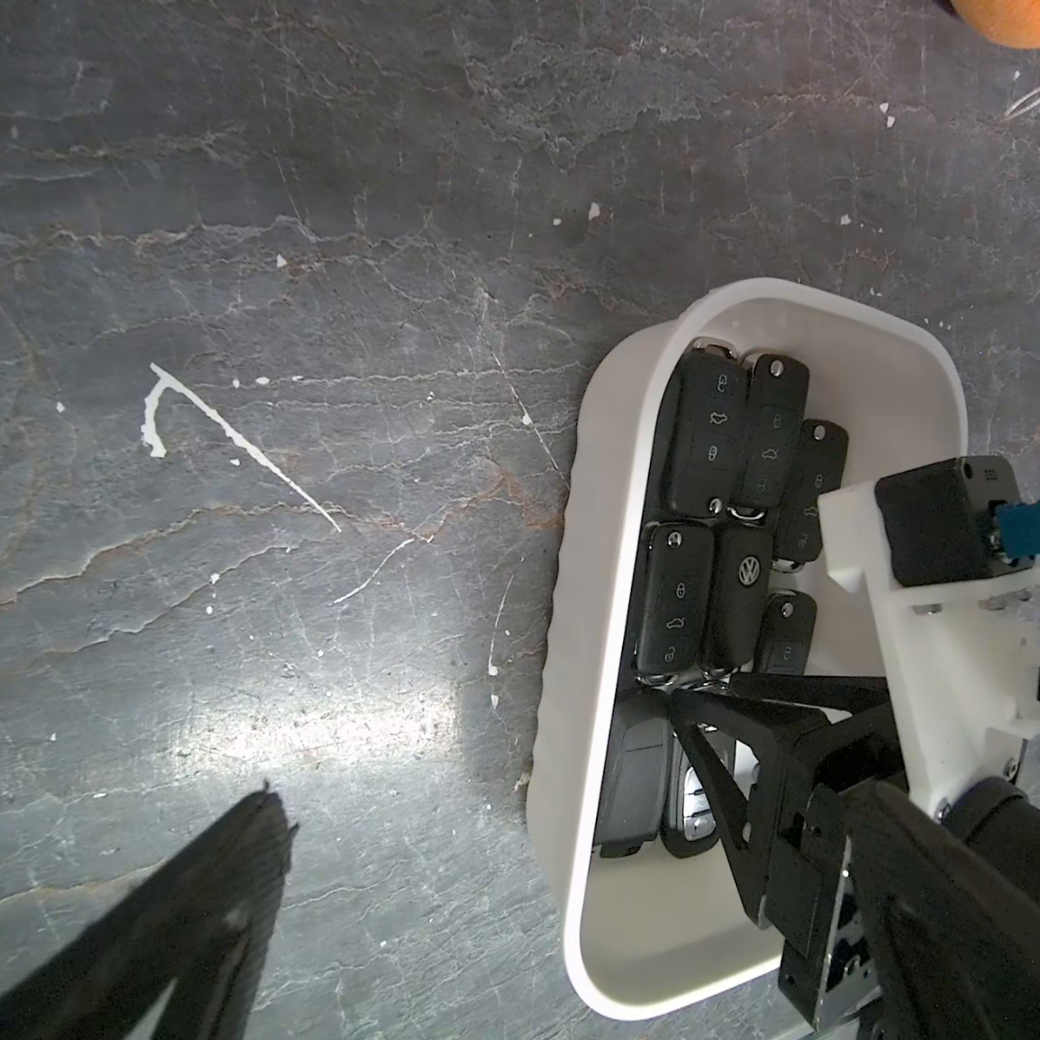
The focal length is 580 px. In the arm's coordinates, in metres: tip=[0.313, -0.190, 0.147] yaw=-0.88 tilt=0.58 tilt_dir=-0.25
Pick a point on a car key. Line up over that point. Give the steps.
Car key: at (683, 545)
Going straight down, the gripper lands at: (398, 600)
Error right in the image ~ 0.112 m
Error up in the image ~ 0.011 m
Image right, in the arm's axes = (cos(yaw), sin(yaw)) = (cos(-0.88), sin(-0.88)) = (0.637, -0.771)
Image up, in the arm's axes = (-sin(yaw), cos(yaw)) = (0.771, 0.637)
Move = error right * image right + error up * image up = 0.112 * (0.637, -0.771) + 0.011 * (0.771, 0.637) = (0.080, -0.079) m
New position = tip + move = (0.313, -0.190) + (0.080, -0.079) = (0.393, -0.269) m
Distance to move = sqrt(0.080**2 + (-0.079)**2) = 0.112 m
Lined up before the move (within 0.02 m)? 0.112 >= 0.02, so no
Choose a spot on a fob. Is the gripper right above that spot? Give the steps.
Fob: at (822, 447)
Going straight down, the gripper lands at: (398, 600)
Error right in the image ~ 0.188 m
Error up in the image ~ 0.047 m
Image right, in the arm's axes = (cos(yaw), sin(yaw)) = (cos(-0.88), sin(-0.88)) = (0.637, -0.771)
Image up, in the arm's axes = (-sin(yaw), cos(yaw)) = (0.771, 0.637)
Move = error right * image right + error up * image up = 0.188 * (0.637, -0.771) + 0.047 * (0.771, 0.637) = (0.156, -0.115) m
New position = tip + move = (0.313, -0.190) + (0.156, -0.115) = (0.469, -0.305) m
Distance to move = sqrt(0.156**2 + (-0.115)**2) = 0.194 m
Lined up (within 0.02 m)? 0.194 >= 0.02, so no
